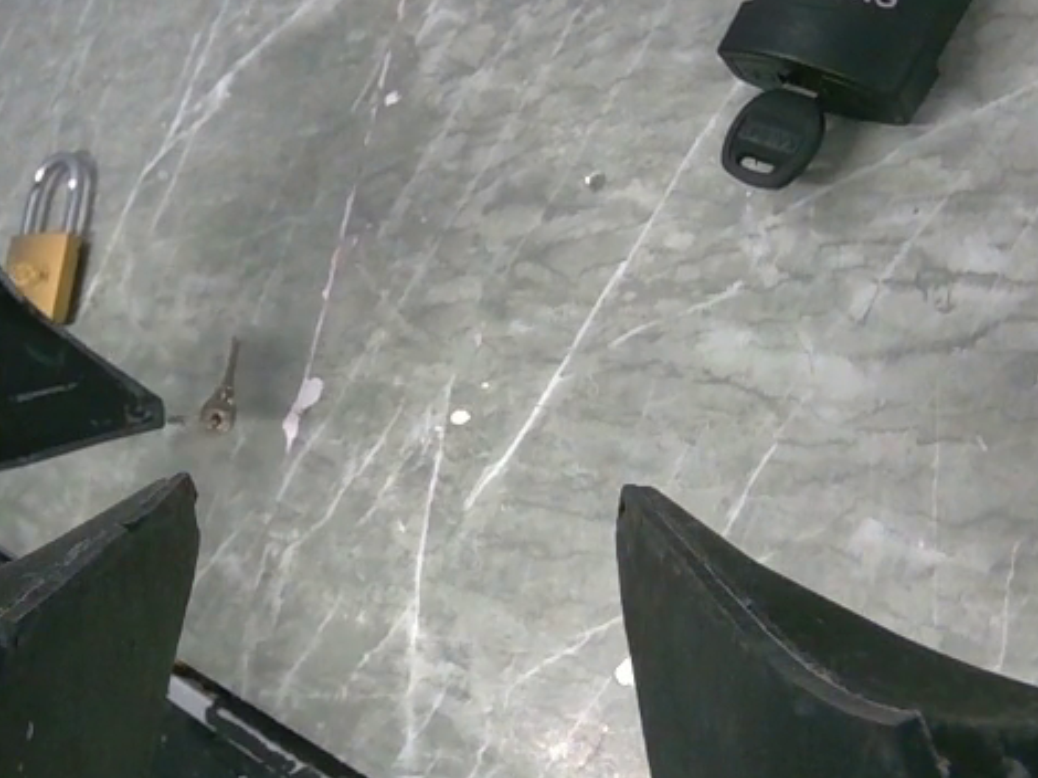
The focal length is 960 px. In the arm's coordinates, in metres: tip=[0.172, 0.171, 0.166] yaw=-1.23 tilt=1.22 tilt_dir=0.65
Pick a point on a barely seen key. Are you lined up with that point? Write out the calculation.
Barely seen key: pixel (217, 412)
Where the gripper would land, going straight down: (782, 550)
Error right in the picture ≈ -0.249 m
Error up in the picture ≈ 0.071 m
Picture right, in the arm's axes = (cos(yaw), sin(yaw)) = (cos(-1.23), sin(-1.23)) = (0.334, -0.942)
Picture up, in the arm's axes = (-sin(yaw), cos(yaw)) = (0.942, 0.334)
Move = error right × picture right + error up × picture up = -0.249 × (0.334, -0.942) + 0.071 × (0.942, 0.334) = (-0.016, 0.258) m
Goal = tip + move = (0.172, 0.171) + (-0.016, 0.258) = (0.156, 0.429) m
Length of the move = √((-0.016)² + 0.258²) = 0.258 m
Lined up (within 0.02 m)? 0.258 ≥ 0.02, so no
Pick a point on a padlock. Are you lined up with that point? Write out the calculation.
Padlock: pixel (47, 250)
Where the gripper would land, going straight down: (782, 550)
Error right in the picture ≈ -0.387 m
Error up in the picture ≈ 0.178 m
Picture right, in the arm's axes = (cos(yaw), sin(yaw)) = (cos(-1.23), sin(-1.23)) = (0.334, -0.942)
Picture up, in the arm's axes = (-sin(yaw), cos(yaw)) = (0.942, 0.334)
Move = error right × picture right + error up × picture up = -0.387 × (0.334, -0.942) + 0.178 × (0.942, 0.334) = (0.038, 0.424) m
Goal = tip + move = (0.172, 0.171) + (0.038, 0.424) = (0.210, 0.595) m
Length of the move = √(0.038² + 0.424²) = 0.426 m
Lined up (within 0.02 m)? 0.426 ≥ 0.02, so no
